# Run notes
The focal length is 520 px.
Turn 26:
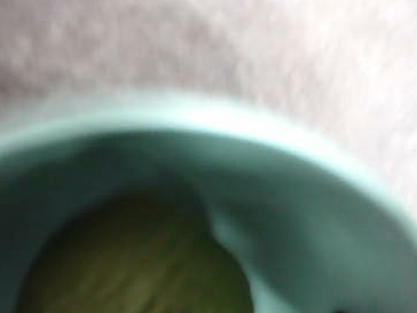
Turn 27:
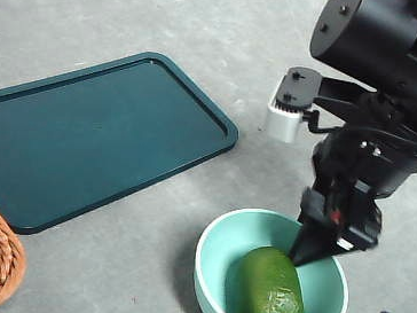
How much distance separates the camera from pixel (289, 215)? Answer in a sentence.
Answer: It's 50.6 centimeters away.
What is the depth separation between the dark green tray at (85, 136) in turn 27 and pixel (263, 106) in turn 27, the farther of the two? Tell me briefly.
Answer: Something like 11.2 centimeters.
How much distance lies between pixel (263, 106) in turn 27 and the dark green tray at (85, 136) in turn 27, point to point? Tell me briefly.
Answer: About 21.6 centimeters apart.
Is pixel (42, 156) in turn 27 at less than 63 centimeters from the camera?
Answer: yes
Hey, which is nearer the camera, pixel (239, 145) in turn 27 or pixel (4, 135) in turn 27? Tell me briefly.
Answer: Pixel (4, 135) in turn 27, it seems.
